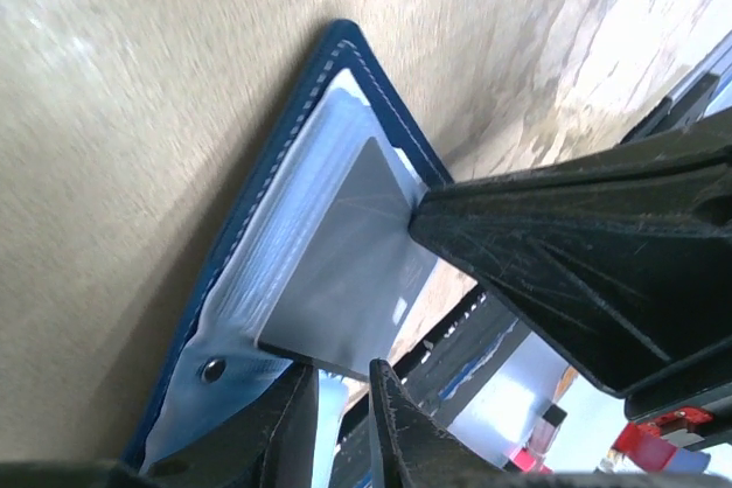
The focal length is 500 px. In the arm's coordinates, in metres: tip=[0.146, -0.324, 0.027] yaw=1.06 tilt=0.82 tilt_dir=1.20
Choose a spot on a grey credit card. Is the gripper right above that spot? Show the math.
Grey credit card: pixel (364, 267)
Where the gripper would land: (318, 346)
Offset right in the image ≈ 0.022 m
Offset up in the image ≈ 0.018 m
Image right, in the arm's axes = (cos(yaw), sin(yaw)) = (cos(1.06), sin(1.06)) = (0.489, 0.872)
Image up, in the arm's axes = (-sin(yaw), cos(yaw)) = (-0.872, 0.489)
Move = offset right × image right + offset up × image up = 0.022 × (0.489, 0.872) + 0.018 × (-0.872, 0.489) = (-0.005, 0.028) m
New position = tip + move = (0.146, -0.324) + (-0.005, 0.028) = (0.141, -0.296) m
Length of the move = √((-0.005)² + 0.028²) = 0.028 m
Lined up (within 0.02 m)? 0.028 ≥ 0.02, so no
